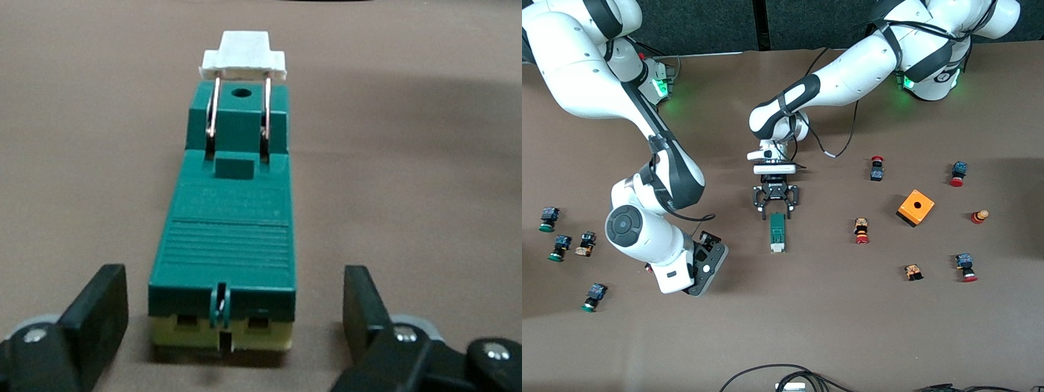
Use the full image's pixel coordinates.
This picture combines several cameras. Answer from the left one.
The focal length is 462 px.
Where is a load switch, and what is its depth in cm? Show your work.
Pixel: (227, 220)
Edges: (173, 193), (292, 193)
Size in the image = 292 − 173 = 119 px
Physical size ≈ 4.3 cm
Depth = focal length × physical size ÷ size in the image = 462 × 4.3 ÷ 119 = 16.7 cm
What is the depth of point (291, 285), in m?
0.134
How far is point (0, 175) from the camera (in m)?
0.215
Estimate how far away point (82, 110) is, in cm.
27.4
